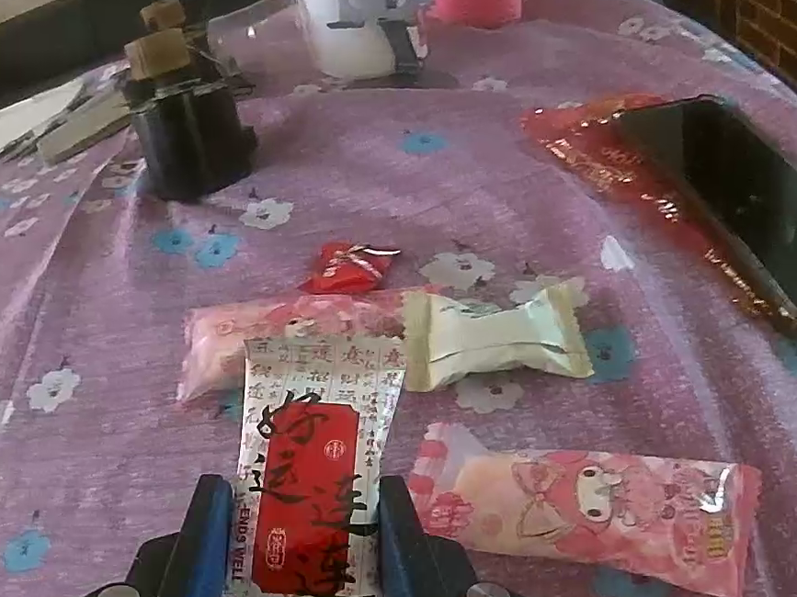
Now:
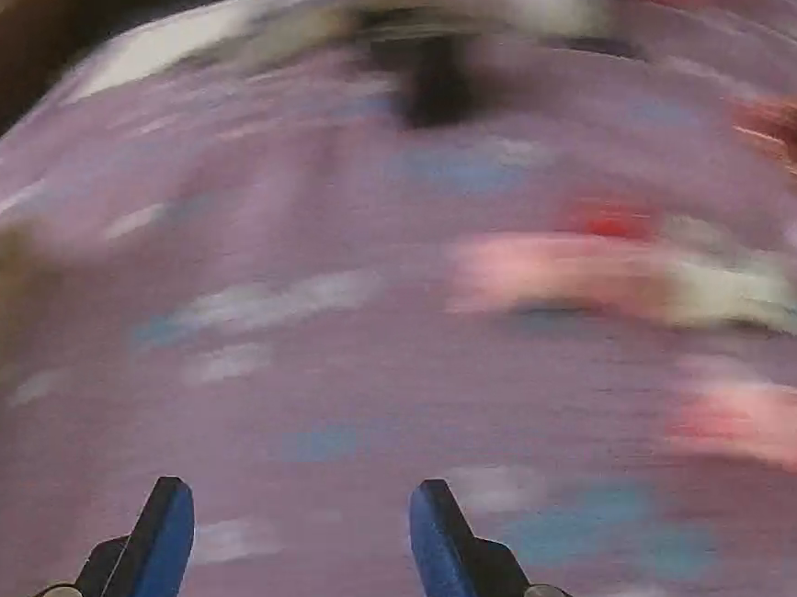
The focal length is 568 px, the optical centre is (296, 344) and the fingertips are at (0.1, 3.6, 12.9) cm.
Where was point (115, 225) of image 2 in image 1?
out of view
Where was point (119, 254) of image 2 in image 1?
out of view
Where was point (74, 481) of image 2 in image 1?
out of view
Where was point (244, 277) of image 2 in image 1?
out of view
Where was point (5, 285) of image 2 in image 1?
out of view
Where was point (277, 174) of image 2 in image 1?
[40, 266]
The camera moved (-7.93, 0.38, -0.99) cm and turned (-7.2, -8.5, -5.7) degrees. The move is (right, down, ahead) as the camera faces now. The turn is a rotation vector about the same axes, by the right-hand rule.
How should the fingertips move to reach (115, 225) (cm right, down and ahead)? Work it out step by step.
Same point in image 1: out of view, so can't triangulate
Depth by eye ≈ 33.5 cm
Right of the camera ≈ -11.3 cm
Down from the camera ≈ -7.4 cm
From the fingertips = (right, down, depth) - fingertips = (-11.3, -7.4, 33.5) - (0.1, 3.6, 12.9) = (-11.4, -11.0, 20.6) cm
Would the fingertips close on that exact spot? no
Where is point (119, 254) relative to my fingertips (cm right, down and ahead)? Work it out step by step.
Same point in image 1: out of view, so can't triangulate
Depth by eye ≈ 31.0 cm
Right of the camera ≈ -10.1 cm
Down from the camera ≈ -5.1 cm
From the fingertips = (right, down, depth) - fingertips = (-10.1, -5.1, 31.0) - (0.1, 3.6, 12.9) = (-10.2, -8.7, 18.1) cm
Would the fingertips close on that exact spot? no
